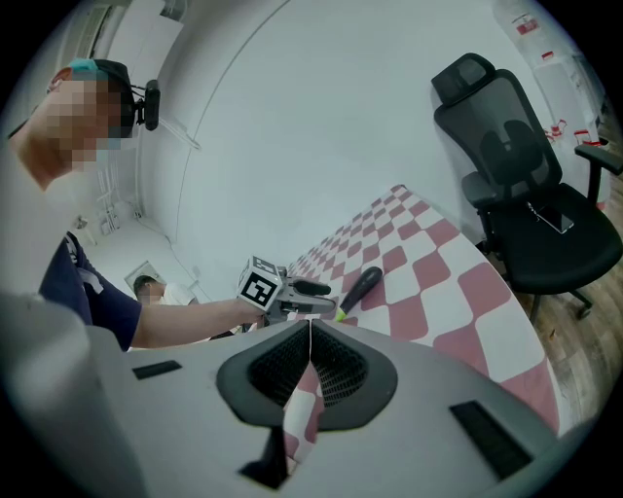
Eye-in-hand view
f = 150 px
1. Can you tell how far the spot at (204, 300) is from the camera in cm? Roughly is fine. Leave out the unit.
194
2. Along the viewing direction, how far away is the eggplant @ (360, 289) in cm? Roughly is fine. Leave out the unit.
33
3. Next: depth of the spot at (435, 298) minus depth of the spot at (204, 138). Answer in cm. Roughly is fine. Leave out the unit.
-66
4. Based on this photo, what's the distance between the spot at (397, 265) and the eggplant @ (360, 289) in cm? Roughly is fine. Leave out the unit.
11
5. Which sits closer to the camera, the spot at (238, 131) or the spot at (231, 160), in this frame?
spot at (238, 131)
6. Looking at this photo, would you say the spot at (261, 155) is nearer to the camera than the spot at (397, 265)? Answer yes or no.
No
